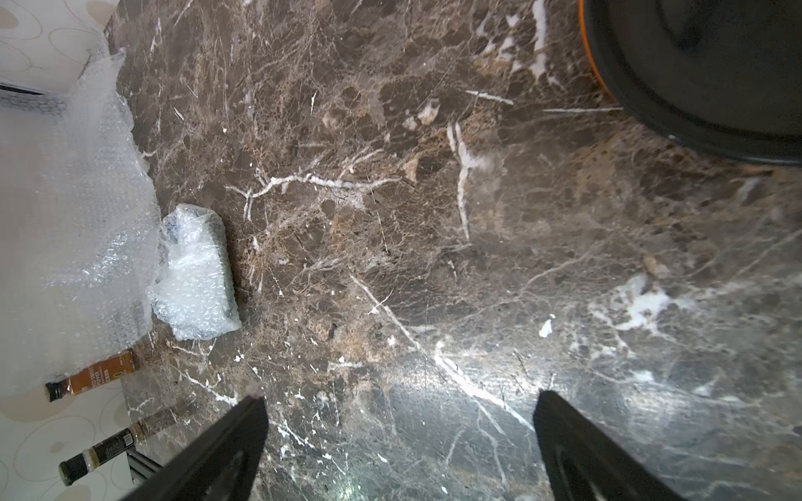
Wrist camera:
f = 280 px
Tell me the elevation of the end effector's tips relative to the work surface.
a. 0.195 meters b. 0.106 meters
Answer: b
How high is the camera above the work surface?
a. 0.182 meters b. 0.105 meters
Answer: a
